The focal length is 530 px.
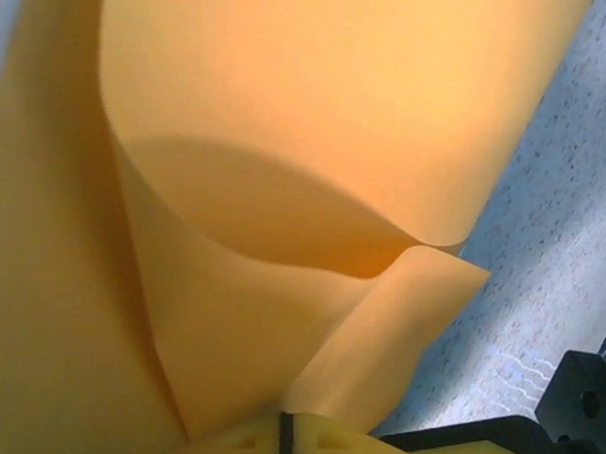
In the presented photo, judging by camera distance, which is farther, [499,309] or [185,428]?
[499,309]

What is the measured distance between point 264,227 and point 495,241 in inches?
3.68

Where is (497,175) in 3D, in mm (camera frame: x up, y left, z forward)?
(12, -44, 123)

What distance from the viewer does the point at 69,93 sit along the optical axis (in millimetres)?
44

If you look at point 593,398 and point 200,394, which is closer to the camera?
point 200,394

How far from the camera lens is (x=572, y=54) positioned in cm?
13.3

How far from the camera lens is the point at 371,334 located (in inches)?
4.12

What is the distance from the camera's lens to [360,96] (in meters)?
0.078

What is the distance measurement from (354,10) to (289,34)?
0.012m

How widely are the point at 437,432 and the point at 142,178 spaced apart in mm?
95

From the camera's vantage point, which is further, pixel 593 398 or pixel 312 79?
pixel 593 398

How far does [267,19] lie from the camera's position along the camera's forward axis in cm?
6.1

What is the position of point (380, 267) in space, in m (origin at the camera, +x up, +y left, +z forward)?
(-0.007, -0.014, 0.098)

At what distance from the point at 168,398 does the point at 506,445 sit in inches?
3.16

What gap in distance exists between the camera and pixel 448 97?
95 mm

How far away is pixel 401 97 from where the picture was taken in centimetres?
8.5

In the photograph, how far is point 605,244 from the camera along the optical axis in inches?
11.52

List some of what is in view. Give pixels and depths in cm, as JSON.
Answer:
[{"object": "raised paper", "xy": [292, 84], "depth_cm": 6.7}]
